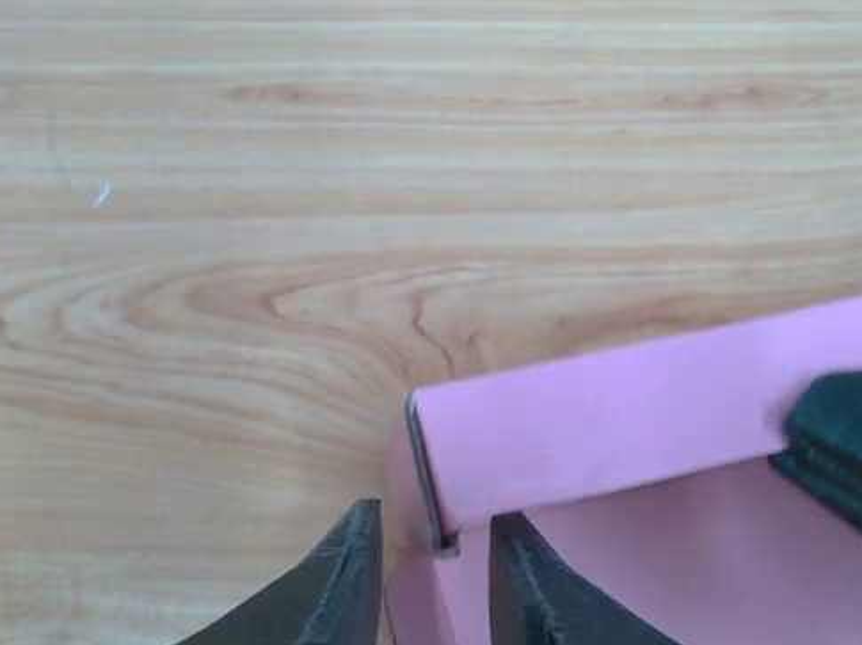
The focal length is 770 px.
With respect to the fingers, the pink box @ (617, 439) is located on the right.
The image puts the pink box @ (617, 439) at a depth of 12 cm.
